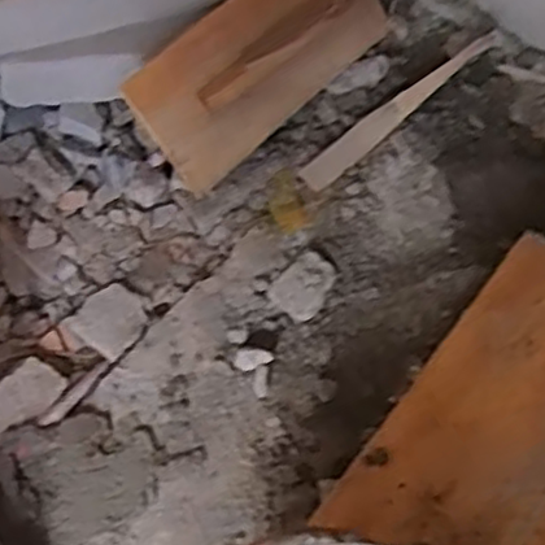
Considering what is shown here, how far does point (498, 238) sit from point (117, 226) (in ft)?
1.692

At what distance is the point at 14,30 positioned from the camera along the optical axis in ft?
3.323

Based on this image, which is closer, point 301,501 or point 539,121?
point 301,501

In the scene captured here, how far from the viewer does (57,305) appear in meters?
1.123

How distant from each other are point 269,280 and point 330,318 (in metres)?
0.091

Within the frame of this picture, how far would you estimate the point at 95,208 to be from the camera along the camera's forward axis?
1.173 m

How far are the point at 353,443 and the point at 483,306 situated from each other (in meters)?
0.222

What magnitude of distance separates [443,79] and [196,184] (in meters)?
0.379

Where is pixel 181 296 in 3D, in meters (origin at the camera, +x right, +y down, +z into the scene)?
(-0.121, 0.031, 1.098)

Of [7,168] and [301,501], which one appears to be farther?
[7,168]

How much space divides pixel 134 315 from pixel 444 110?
512 mm

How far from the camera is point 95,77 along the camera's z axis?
110.5 cm

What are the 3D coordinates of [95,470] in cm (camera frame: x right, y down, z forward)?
(-21.2, 23.3, 101.3)

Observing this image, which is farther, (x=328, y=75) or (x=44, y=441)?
(x=328, y=75)

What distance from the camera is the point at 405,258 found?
110.0cm

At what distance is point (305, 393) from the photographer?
1.046m

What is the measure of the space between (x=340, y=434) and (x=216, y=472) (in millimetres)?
155

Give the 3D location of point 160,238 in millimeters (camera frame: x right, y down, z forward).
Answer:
(-155, -48, 1145)

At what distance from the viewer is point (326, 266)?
3.597 ft

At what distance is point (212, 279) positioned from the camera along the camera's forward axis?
1102 millimetres

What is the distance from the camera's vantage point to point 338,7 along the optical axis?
3.594 feet
